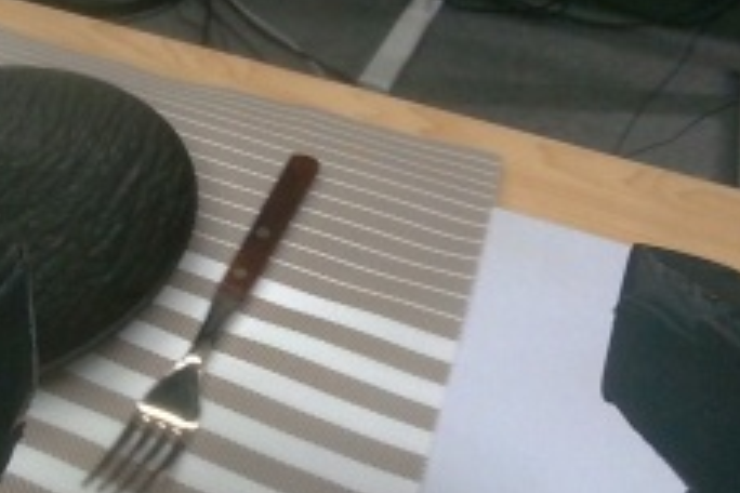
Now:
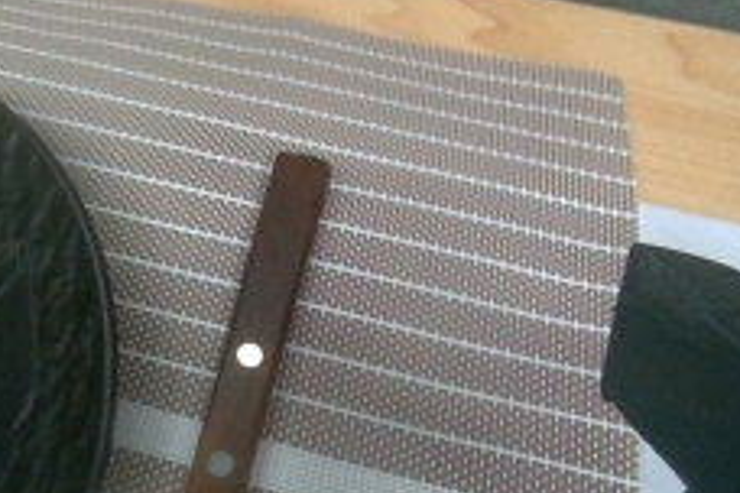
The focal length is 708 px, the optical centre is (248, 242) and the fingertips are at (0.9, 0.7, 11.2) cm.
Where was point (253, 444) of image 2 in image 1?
[257, 275]
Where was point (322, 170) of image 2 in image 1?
[314, 168]
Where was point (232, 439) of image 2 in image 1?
[249, 264]
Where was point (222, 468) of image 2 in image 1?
[240, 274]
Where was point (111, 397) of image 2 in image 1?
[185, 244]
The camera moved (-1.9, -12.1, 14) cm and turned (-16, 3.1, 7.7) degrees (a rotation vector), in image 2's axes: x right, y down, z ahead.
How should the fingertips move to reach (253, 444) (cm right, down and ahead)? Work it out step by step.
In image 1: (257, 275)
Lens distortion: small
Without the rotation = (257, 275) rotated by (16, -3.1, -7.7) degrees = (209, 76)
Disparity in y = 76 − 444 = -368 px
Pixels from centre = 76 − 242 = -166 px
Depth = (focal length × move down − pixels from centre × move ahead) ÷ disparity = (708 × (-12.1) − (-166) × 14) ÷ (-368) = (-8566.8 − (-2324)) ÷ (-368) = -6242.8 ÷ (-368) = 17.0 cm
Right of the camera = (x − centre x) × depth ÷ focal length = (253 − 248) × 17.0 ÷ 708 = 0.1 cm
Down from the camera = (y − centre y) × depth ÷ focal length = (444 − 242) × 17.0 ÷ 708 = 4.9 cm
Offset = (right, down, depth) − fingertips = (0.1, 4.9, 17.0) − (0.9, 0.7, 11.2) = (-0.8, 4.2, 5.8) cm
Between the fingers? no
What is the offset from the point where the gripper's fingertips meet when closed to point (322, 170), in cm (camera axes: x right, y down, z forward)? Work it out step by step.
In image 1: (314, 168)
Lens distortion: small
Without the rotation = (314, 168) rotated by (16, -3.1, -7.7) degrees = (254, -49)
Disparity in y = -49 − 170 = -219 px
Pixels from centre = -49 − 242 = -291 px
Depth = (focal length × move down − pixels from centre × move ahead) ÷ disparity = (708 × (-12.1) − (-291) × 14) ÷ (-219) = (-8566.8 − (-4074)) ÷ (-219) = -4492.8 ÷ (-219) = 20.5 cm
Right of the camera = (x − centre x) × depth ÷ focal length = (322 − 248) × 20.5 ÷ 708 = 2.1 cm
Down from the camera = (y − centre y) × depth ÷ focal length = (170 − 242) × 20.5 ÷ 708 = -2.1 cm
Offset = (right, down, depth) − fingertips = (2.1, -2.1, 20.5) − (0.9, 0.7, 11.2) = (1.2, -2.8, 9.3) cm
Between the fingers? no
